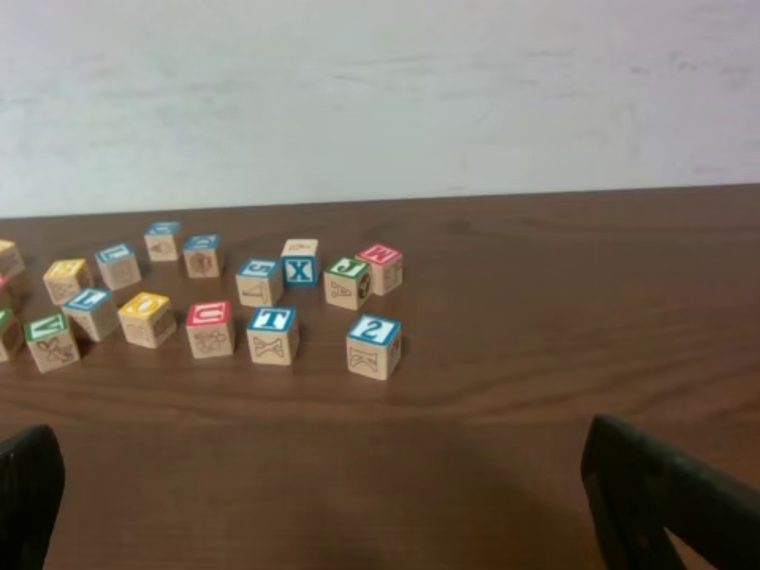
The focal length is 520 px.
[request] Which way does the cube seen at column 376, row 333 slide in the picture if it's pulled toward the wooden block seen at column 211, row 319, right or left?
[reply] left
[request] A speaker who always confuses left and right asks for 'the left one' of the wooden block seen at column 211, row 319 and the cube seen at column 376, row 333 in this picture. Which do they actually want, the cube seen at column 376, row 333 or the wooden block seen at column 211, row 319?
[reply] the cube
